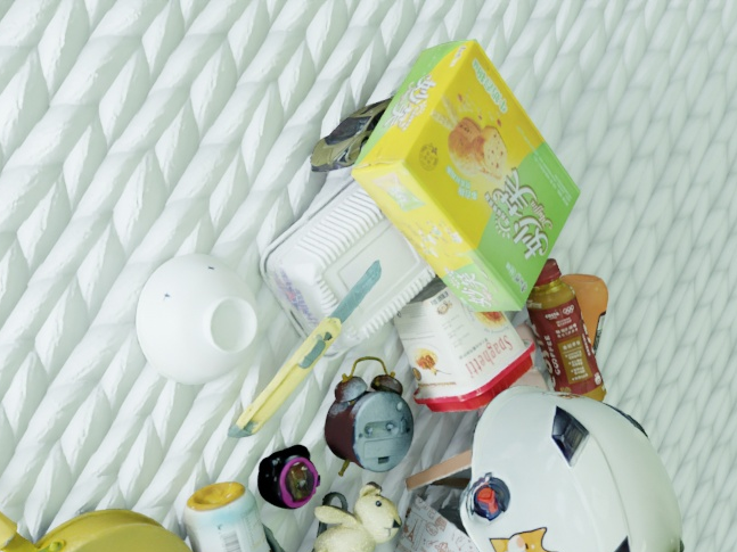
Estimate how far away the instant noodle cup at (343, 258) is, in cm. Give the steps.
Edges: (292, 323), (399, 230)
True span ≈ 13.7 cm
Span in the image = √((399 − 292)² + (323 − 230)²) = 142 px
Focal length ≈ 1050 px
Depth = focal length × true span / span in the image = 1050 × 13.7 / 142 = 101.3 cm
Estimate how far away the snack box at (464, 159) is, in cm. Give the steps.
Edges: (395, 92), (544, 266)
True span ≈ 21.7 cm
Span in the image = √((544 − 395)² + (266 − 92)²) = 229 px
Depth = focal length × true span / span in the image = 1050 × 21.7 / 229 = 99.5 cm
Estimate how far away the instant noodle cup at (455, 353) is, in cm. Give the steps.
Edges: (410, 300), (496, 395)
True span ≈ 13.4 cm
Span in the image = √((496 − 410)² + (395 − 300)²) = 128 px
Depth = focal length × true span / span in the image = 1050 × 13.4 / 128 = 109.9 cm
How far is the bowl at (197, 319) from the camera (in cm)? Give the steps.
Edges: (196, 253), (196, 385)
True span ≈ 11.6 cm
Span in the image = 385 − 253 = 132 px
Depth = focal length × true span / span in the image = 1050 × 11.6 / 132 = 92.3 cm
